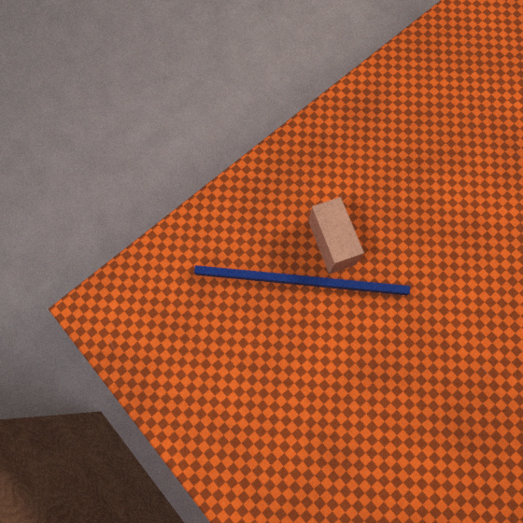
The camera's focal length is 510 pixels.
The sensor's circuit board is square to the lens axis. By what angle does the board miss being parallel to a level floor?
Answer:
15°.
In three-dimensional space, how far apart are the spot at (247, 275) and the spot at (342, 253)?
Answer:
110 millimetres.
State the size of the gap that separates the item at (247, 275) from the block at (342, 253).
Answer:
7 millimetres.
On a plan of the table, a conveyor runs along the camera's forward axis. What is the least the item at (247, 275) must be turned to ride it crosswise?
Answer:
6°.
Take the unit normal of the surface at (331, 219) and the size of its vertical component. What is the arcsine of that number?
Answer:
90°.
